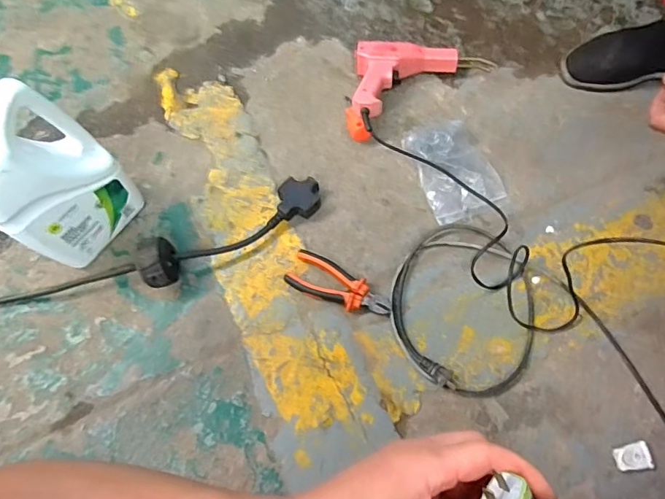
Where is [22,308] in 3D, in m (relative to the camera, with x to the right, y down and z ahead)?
(-0.452, 0.089, 0.704)

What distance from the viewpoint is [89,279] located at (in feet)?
2.302

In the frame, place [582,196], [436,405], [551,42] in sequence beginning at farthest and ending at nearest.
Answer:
[551,42] → [582,196] → [436,405]

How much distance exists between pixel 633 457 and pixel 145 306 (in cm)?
67.6

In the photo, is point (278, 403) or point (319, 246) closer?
point (278, 403)

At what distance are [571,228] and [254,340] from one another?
490 mm

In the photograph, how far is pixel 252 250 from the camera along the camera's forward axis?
0.704 m

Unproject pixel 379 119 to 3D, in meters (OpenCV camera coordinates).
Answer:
(0.079, -0.213, 0.776)

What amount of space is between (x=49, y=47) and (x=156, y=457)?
2.492 ft

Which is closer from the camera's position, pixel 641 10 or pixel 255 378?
pixel 255 378

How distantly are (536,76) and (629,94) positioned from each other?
0.150 metres

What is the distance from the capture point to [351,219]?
0.718 metres

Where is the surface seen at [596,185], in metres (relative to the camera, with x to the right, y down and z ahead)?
(0.405, -0.097, 0.702)

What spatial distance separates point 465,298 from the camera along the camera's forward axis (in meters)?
0.646

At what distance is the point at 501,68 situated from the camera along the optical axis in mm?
793

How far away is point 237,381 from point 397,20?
26.98 inches

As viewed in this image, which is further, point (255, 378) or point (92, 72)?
point (92, 72)

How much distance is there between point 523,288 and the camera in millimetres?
645

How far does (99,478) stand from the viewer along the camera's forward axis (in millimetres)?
300

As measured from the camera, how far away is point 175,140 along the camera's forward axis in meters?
0.795

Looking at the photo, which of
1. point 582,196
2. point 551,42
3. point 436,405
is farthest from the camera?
point 551,42

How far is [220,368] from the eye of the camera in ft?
2.113

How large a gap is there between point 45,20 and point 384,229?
781 millimetres
